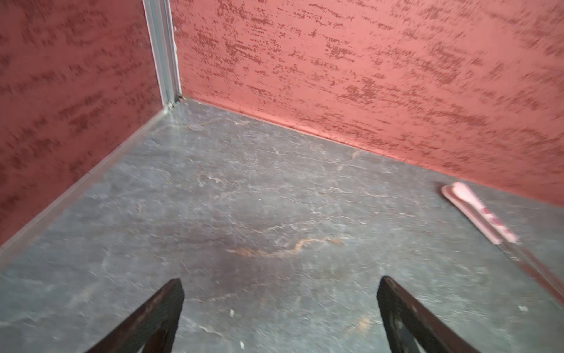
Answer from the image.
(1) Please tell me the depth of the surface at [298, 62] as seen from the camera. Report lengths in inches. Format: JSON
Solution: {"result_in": 16.4}
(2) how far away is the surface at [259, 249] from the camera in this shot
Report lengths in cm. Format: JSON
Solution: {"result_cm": 27.1}
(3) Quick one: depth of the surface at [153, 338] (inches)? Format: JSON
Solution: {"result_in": 3.0}
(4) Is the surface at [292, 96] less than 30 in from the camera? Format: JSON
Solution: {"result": true}
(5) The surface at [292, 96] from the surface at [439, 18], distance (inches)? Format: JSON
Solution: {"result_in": 11.2}
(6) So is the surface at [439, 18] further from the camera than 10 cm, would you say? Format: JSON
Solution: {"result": true}
